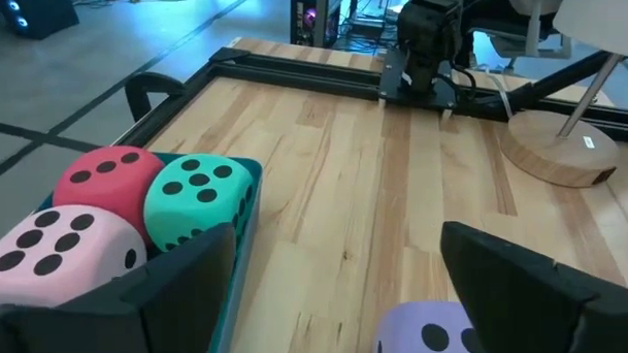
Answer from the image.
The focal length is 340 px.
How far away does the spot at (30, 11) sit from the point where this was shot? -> ~266.6 centimeters
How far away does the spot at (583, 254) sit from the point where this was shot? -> ~35.6 centimeters
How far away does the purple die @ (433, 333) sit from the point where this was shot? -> ~20.8 centimeters
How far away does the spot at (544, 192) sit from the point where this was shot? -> ~42.5 centimeters
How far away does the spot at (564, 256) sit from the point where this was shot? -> ~35.3 centimeters
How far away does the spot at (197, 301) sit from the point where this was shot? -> ~7.8 centimeters
